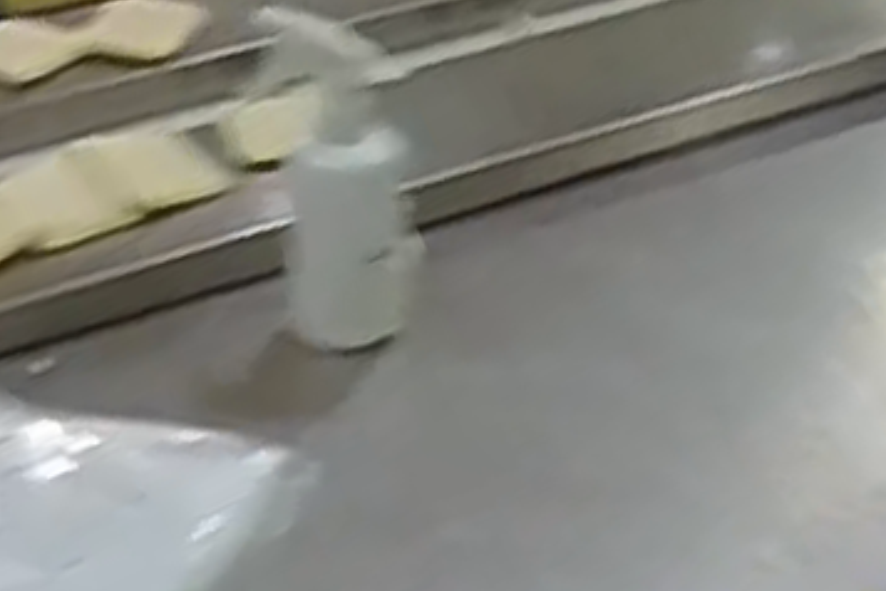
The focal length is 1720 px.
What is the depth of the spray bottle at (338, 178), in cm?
107.7
